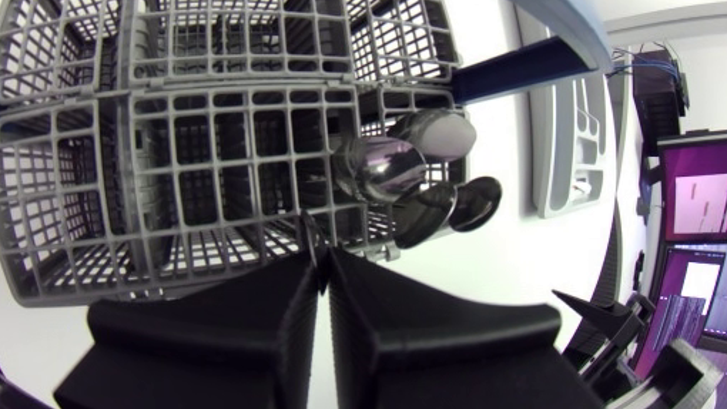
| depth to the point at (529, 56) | 11.2 cm. |
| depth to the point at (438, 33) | 15.6 cm. |
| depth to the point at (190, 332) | 3.6 cm. |
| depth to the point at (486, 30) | 34.9 cm. |
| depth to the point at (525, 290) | 43.7 cm. |
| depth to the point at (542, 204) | 38.7 cm. |
